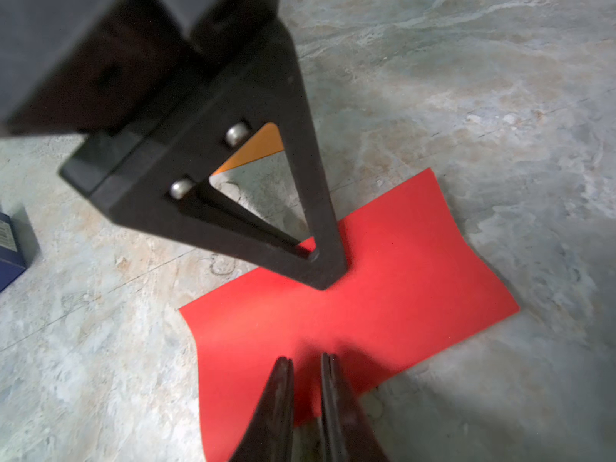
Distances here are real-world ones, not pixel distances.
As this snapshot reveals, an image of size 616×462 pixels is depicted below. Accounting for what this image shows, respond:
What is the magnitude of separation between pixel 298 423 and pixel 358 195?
92 millimetres

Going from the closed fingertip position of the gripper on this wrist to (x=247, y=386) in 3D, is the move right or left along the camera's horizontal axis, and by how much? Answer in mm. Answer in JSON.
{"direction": "left", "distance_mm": 22}

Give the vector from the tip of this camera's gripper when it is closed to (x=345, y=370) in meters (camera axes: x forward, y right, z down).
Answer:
(0.001, 0.016, -0.002)

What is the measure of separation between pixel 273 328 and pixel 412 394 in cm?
5.5

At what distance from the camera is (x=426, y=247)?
0.109 m

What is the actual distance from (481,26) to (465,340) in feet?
0.605

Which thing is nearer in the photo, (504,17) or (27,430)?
(27,430)

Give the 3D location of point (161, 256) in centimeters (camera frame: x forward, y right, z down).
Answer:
(14.2, -8.1, 1.3)

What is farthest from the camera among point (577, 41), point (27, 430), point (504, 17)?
point (504, 17)

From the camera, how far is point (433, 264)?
10.6 centimetres

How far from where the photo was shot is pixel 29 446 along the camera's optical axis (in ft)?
0.365

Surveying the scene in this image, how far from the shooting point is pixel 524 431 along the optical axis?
81 millimetres

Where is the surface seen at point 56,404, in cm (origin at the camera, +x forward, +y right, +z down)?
(11.8, -11.7, 7.4)

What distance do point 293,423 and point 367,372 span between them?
1.21 inches

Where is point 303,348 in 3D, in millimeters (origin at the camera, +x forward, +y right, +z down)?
(103, -2, 43)

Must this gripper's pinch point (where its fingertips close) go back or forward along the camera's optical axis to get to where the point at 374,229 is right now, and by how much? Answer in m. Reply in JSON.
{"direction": "forward", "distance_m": 0.021}

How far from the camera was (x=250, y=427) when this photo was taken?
0.213ft

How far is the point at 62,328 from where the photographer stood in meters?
0.135

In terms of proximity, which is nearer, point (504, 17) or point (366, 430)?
point (366, 430)

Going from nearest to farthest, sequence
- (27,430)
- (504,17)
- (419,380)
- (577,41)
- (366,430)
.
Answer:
1. (366,430)
2. (419,380)
3. (27,430)
4. (577,41)
5. (504,17)

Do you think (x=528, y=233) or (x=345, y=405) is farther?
(x=528, y=233)

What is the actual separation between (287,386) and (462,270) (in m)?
0.076

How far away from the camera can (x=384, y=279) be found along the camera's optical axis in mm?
108

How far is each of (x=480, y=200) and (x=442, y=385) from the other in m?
0.073

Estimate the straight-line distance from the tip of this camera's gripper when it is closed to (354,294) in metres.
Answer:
0.035

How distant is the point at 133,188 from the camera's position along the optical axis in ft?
0.208

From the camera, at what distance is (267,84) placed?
0.065m
